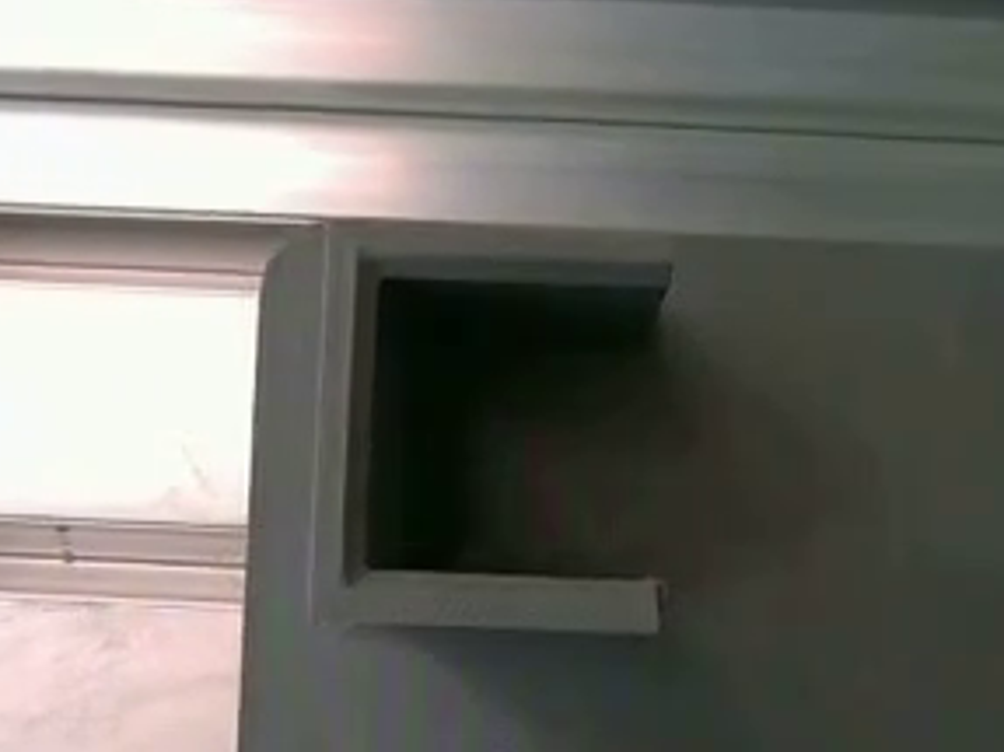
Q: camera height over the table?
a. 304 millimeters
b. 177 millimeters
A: b.
